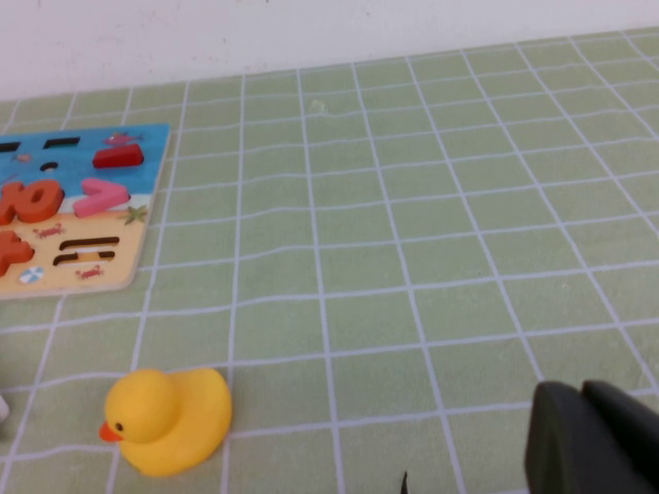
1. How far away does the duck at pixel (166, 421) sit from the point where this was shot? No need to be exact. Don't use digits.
eleven inches
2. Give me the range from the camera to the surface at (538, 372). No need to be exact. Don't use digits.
thirteen inches
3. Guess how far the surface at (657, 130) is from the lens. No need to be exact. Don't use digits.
nineteen inches
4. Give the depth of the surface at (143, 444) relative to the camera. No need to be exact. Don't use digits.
eleven inches
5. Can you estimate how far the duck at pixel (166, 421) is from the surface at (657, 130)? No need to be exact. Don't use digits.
seventeen inches
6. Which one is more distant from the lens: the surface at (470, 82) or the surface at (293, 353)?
the surface at (470, 82)
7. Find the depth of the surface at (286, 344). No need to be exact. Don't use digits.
fourteen inches
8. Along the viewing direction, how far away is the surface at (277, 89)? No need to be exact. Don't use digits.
twenty-two inches
